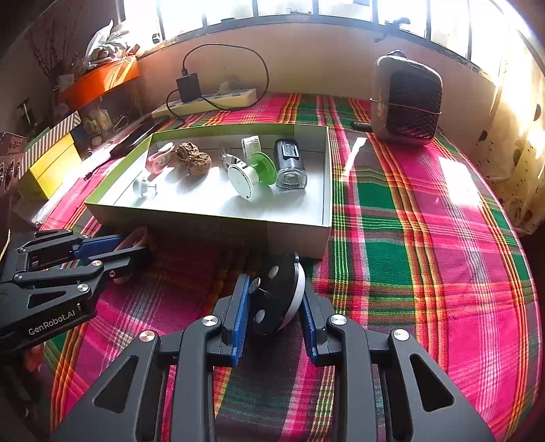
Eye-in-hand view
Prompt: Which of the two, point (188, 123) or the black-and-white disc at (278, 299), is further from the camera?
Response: Point (188, 123), I'd say.

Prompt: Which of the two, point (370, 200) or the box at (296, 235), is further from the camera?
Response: Point (370, 200), I'd say.

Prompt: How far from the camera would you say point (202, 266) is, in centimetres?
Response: I'd say 14.7 cm.

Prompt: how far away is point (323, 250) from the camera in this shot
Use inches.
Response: Around 5.3 in.

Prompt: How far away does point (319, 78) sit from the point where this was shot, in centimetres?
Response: 40.3 cm, roughly.

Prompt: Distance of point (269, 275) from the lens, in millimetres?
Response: Around 116 mm.

